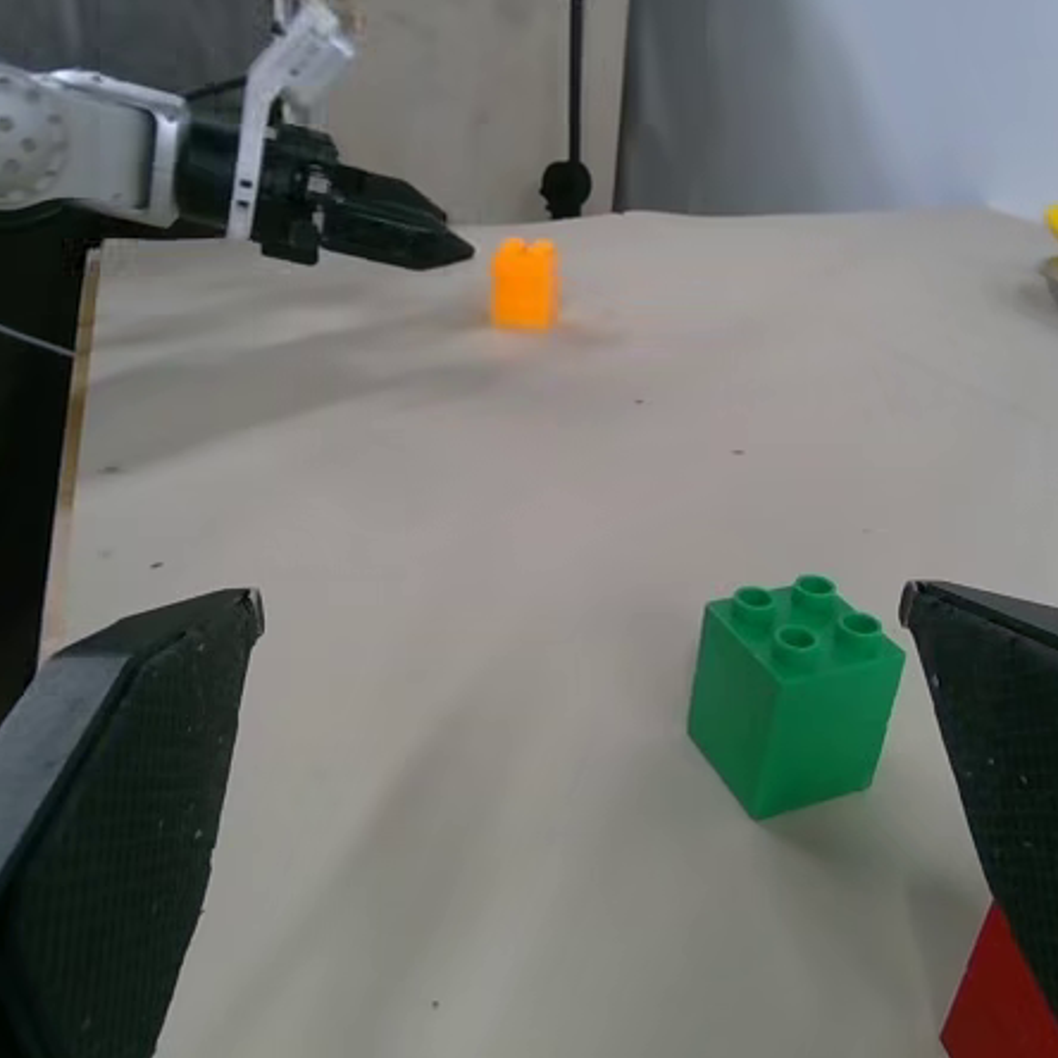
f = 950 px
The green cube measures 4 centimeters across.
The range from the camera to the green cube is 20 centimeters.
